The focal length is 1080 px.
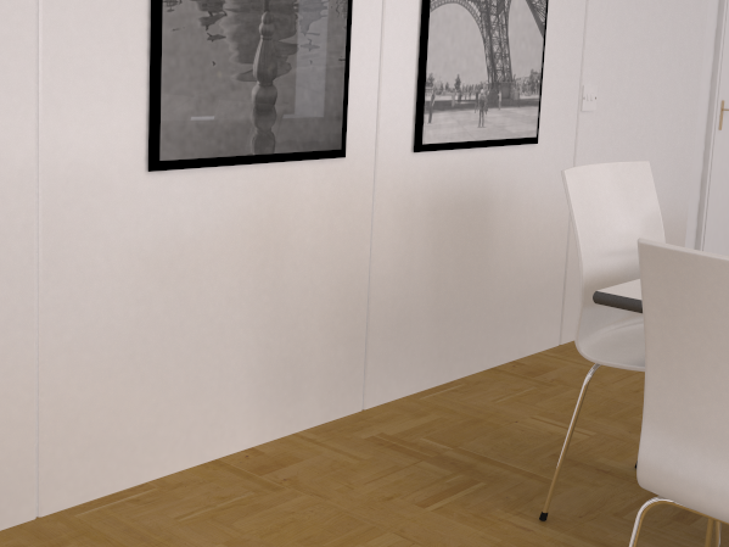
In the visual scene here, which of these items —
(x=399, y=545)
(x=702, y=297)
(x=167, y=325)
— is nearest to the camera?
(x=702, y=297)

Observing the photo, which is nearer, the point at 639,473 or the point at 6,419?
the point at 639,473

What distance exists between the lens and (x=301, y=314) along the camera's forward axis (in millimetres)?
3402

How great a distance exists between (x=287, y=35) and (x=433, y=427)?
1369 mm

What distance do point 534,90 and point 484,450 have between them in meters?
1.49

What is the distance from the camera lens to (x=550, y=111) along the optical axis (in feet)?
14.2

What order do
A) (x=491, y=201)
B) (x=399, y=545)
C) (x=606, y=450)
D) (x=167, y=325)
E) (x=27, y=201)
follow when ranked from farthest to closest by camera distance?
(x=491, y=201) → (x=606, y=450) → (x=167, y=325) → (x=399, y=545) → (x=27, y=201)

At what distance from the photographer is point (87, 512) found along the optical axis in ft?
9.25

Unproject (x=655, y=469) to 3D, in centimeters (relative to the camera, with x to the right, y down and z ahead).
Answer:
(51, 35, 196)

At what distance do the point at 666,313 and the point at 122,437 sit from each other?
163 centimetres

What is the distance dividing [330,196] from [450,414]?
889 mm

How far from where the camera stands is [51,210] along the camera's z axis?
263cm

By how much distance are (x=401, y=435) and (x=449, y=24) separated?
1397mm

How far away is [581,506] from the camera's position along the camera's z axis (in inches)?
120

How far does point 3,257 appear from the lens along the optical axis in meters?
2.55

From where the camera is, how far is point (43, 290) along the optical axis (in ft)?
8.71

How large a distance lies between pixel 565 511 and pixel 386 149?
1.29 metres

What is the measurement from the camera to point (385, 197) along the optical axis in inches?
142

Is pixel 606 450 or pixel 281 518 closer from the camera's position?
pixel 281 518

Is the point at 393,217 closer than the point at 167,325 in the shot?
No

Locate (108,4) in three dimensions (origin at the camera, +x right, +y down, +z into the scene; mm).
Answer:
(-641, -675, 2650)

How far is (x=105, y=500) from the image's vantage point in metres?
2.90

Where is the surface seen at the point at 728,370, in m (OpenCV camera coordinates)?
(0.60, 0.16, 1.82)
